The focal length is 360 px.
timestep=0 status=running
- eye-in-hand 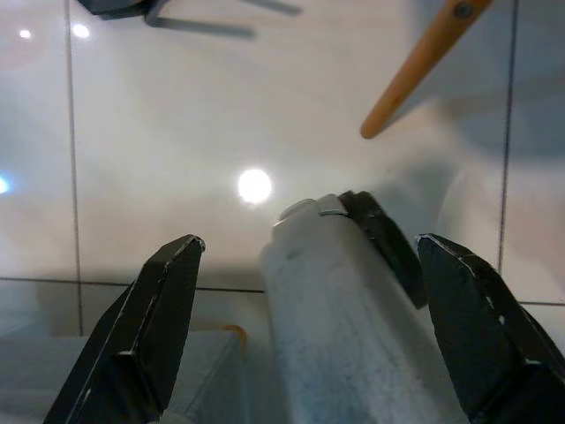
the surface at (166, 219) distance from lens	0.536 m
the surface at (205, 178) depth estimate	0.526 m
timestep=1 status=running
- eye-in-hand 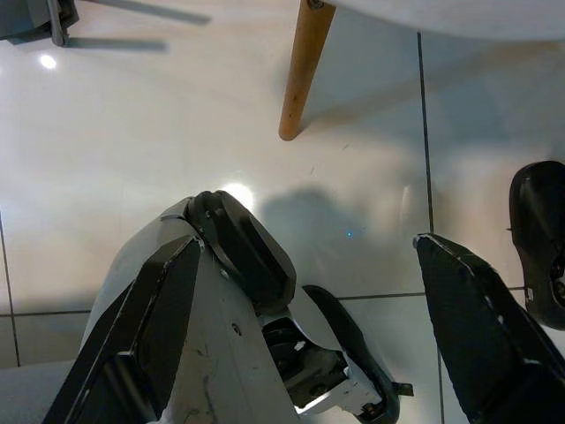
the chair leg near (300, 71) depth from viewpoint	0.332 m
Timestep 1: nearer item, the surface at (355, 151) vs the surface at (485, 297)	the surface at (485, 297)
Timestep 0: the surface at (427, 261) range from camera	0.107 m
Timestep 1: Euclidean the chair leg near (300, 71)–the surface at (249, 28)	0.224 m
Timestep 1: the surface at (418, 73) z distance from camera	0.492 m
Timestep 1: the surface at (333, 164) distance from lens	0.502 m
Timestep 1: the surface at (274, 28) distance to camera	0.498 m
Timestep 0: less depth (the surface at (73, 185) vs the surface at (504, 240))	the surface at (504, 240)
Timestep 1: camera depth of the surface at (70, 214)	0.534 m
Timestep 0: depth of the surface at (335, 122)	0.492 m
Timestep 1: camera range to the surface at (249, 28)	0.504 m
